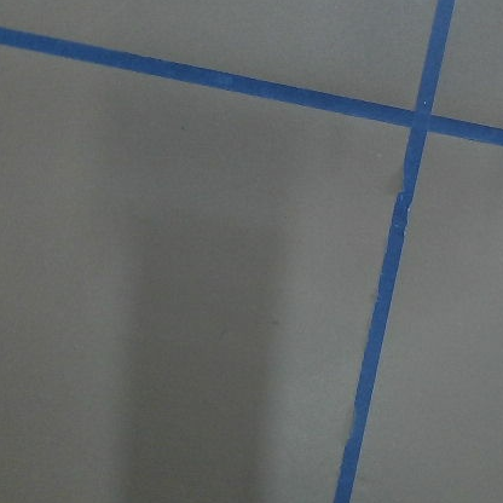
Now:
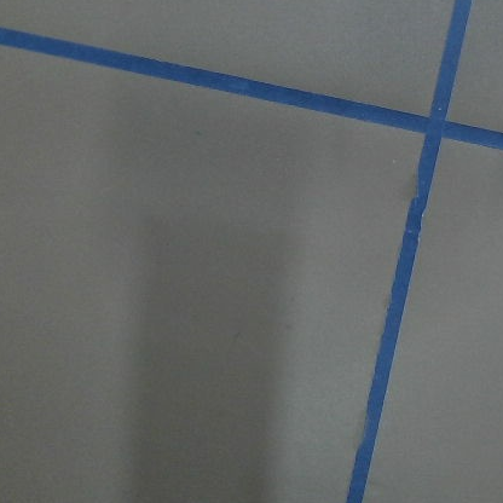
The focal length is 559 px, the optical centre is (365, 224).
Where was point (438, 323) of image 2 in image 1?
[425, 317]
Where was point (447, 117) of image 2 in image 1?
[433, 111]
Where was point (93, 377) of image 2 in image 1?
[79, 375]
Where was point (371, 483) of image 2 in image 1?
[360, 478]
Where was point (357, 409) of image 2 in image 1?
[344, 404]
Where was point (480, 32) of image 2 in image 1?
[465, 25]
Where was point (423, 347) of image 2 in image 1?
[411, 342]
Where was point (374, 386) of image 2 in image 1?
[361, 381]
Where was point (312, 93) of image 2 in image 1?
[297, 88]
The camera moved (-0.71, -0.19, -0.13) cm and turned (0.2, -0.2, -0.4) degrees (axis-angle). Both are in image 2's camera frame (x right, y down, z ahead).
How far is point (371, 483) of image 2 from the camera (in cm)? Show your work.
Same point in image 1: (360, 478)
Lens distortion: small
With the camera's turn undone = (360, 478) rotated by (-0.2, 0.2, 0.4) degrees = (360, 480)
Shift in x = 360 - 371 = -11 px
Pixels from centre = 360 - 365 = -5 px
Depth = (focal length * move right - pixels from centre * move ahead) / shift = (559 * (-0.71) - (-5) * (-0.13)) / (-11) = (-396.89 - 0.65) / (-11) = -397.54 / (-11) = 36.1 cm
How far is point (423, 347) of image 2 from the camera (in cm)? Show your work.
Same point in image 1: (411, 342)
Lens distortion: small
With the camera's turn undone = (411, 342) rotated by (-0.2, 0.2, 0.4) degrees = (412, 344)
Shift in x = 412 - 423 = -11 px
Pixels from centre = 412 - 365 = 47 px
Depth = (focal length * move right - pixels from centre * move ahead) / shift = (559 * (-0.71) - 47 * (-0.13)) / (-11) = (-396.89 - (-6.11)) / (-11) = -390.78 / (-11) = 35.5 cm
